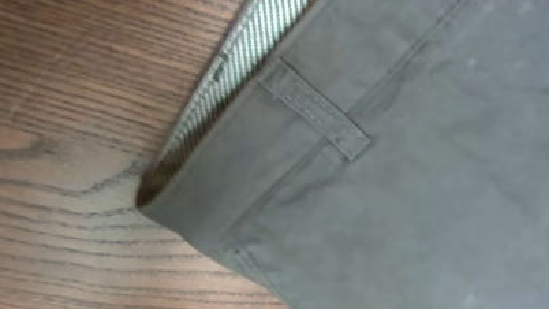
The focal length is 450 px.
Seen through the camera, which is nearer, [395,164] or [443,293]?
[395,164]

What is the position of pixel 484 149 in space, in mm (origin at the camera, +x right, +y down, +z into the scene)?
(88, -1, 200)

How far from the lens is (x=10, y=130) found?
0.162 metres

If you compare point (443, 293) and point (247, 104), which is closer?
point (247, 104)

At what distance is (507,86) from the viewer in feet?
0.624

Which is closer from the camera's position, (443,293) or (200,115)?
(200,115)

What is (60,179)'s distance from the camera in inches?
6.83

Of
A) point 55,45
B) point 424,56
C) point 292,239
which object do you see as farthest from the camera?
point 292,239

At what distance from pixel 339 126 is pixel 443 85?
4.3cm

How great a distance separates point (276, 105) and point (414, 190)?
75mm

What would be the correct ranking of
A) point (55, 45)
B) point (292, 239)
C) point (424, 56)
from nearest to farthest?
point (55, 45) → point (424, 56) → point (292, 239)

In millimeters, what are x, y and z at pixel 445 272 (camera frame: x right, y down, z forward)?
(84, 59, 226)

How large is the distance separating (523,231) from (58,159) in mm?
214

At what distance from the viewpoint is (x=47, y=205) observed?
177mm

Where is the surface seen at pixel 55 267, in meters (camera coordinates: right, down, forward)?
(-0.101, 0.051, 0.189)

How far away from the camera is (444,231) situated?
0.215 metres

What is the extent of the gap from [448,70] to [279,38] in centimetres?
6.8

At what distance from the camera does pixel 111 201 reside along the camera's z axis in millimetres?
181

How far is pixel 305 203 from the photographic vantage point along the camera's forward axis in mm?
197

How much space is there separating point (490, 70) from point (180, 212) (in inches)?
5.37

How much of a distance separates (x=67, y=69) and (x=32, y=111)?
0.89 inches

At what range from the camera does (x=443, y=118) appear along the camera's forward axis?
191 millimetres

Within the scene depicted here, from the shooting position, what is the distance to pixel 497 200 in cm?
21.3
